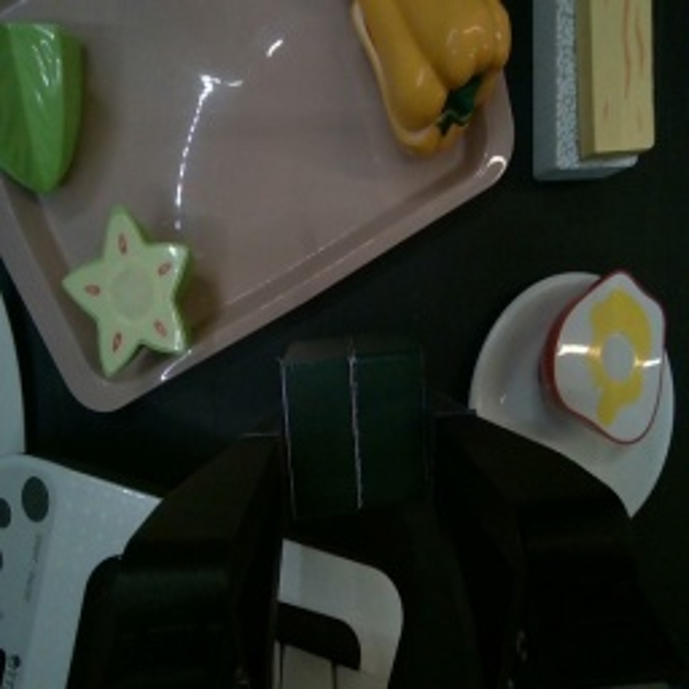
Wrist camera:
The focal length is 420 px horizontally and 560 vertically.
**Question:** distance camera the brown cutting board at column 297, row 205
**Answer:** 182mm

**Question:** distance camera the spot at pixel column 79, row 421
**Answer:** 185mm

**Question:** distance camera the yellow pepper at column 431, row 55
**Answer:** 149mm

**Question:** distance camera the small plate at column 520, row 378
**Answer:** 181mm

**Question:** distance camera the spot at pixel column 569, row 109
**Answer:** 169mm

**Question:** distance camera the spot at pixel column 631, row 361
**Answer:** 158mm

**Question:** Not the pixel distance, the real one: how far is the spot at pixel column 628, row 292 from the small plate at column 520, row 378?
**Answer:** 47mm

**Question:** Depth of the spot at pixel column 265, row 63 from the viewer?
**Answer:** 175mm

